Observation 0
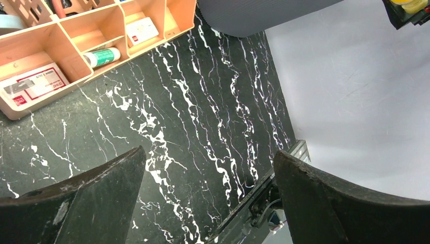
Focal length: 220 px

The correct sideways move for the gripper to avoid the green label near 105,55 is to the right.
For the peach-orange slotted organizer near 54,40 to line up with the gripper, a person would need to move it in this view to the right.
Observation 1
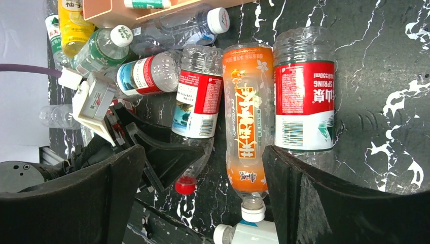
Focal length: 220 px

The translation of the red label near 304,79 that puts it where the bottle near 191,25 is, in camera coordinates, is 12.1 centimetres left, 9.1 centimetres up and 8.5 centimetres forward.
